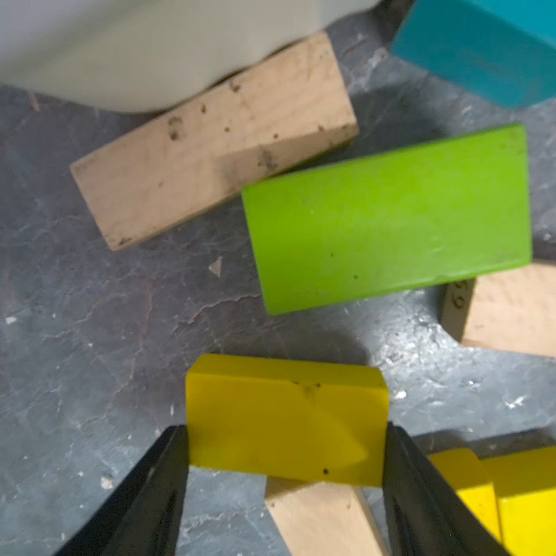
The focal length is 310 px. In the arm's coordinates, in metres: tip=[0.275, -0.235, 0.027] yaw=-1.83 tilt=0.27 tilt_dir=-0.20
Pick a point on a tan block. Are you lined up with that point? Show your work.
Tan block: pixel (319, 514)
Going straight down, the gripper lands at: (281, 445)
Gap right in the picture: about 0.012 m
Gap up in the picture: about -0.024 m
Picture right, in the arm's axes = (cos(yaw), sin(yaw)) = (cos(-1.83), sin(-1.83)) = (-0.256, -0.967)
Picture up, in the arm's axes = (-sin(yaw), cos(yaw)) = (0.967, -0.256)
Move = gap right * picture right + gap up * picture up = 0.012 * (-0.256, -0.967) + (-0.024) * (0.967, -0.256) = (-0.026, -0.005) m
Target = tip + move = (0.275, -0.235) + (-0.026, -0.005) = (0.249, -0.240) m
Length of the move = sqrt((-0.026)^2 + (-0.005)^2) = 0.026 m
Lined up (within 0.02 m)? 0.026 >= 0.02, so no
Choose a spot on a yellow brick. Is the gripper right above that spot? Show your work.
Yellow brick: pixel (287, 409)
Going straight down, the gripper lands at: (281, 445)
Gap right in the picture: about 0.002 m
Gap up in the picture: about 0.016 m
Picture right, in the arm's axes = (cos(yaw), sin(yaw)) = (cos(-1.83), sin(-1.83)) = (-0.256, -0.967)
Picture up, in the arm's axes = (-sin(yaw), cos(yaw)) = (0.967, -0.256)
Move = gap right * picture right + gap up * picture up = 0.002 * (-0.256, -0.967) + 0.016 * (0.967, -0.256) = (0.015, -0.006) m
Target = tip + move = (0.275, -0.235) + (0.015, -0.006) = (0.290, -0.241) m
Length of the move = sqrt(0.015^2 + (-0.006)^2) = 0.016 m
Lined up (within 0.02 m)? 0.016 < 0.02, so yes
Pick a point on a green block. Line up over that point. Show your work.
Green block: pixel (385, 217)
Going straight down, the gripper lands at: (281, 445)
Gap right in the picture: about 0.023 m
Gap up in the picture: about 0.066 m
Picture right, in the arm's axes = (cos(yaw), sin(yaw)) = (cos(-1.83), sin(-1.83)) = (-0.256, -0.967)
Picture up, in the arm's axes = (-sin(yaw), cos(yaw)) = (0.967, -0.256)
Move = gap right * picture right + gap up * picture up = 0.023 * (-0.256, -0.967) + 0.066 * (0.967, -0.256) = (0.058, -0.039) m
Target = tip + move = (0.275, -0.235) + (0.058, -0.039) = (0.333, -0.274) m
Length of the move = sqrt(0.058^2 + (-0.039)^2) = 0.070 m
Lined up before moving (within 0.02 m)? 0.070 >= 0.02, so no
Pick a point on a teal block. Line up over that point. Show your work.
Teal block: pixel (506, 47)
Going straight down, the gripper lands at: (281, 445)
Gap right in the picture: about 0.047 m
Gap up in the picture: about 0.098 m
Picture right, in the arm's axes = (cos(yaw), sin(yaw)) = (cos(-1.83), sin(-1.83)) = (-0.256, -0.967)
Picture up, in the arm's axes = (-sin(yaw), cos(yaw)) = (0.967, -0.256)
Move = gap right * picture right + gap up * picture up = 0.047 * (-0.256, -0.967) + 0.098 * (0.967, -0.256) = (0.083, -0.071) m
Target = tip + move = (0.275, -0.235) + (0.083, -0.071) = (0.358, -0.306) m
Length of the move = sqrt(0.083^2 + (-0.071)^2) = 0.109 m
Lined up before moving (within 0.02 m)? 0.109 >= 0.02, so no
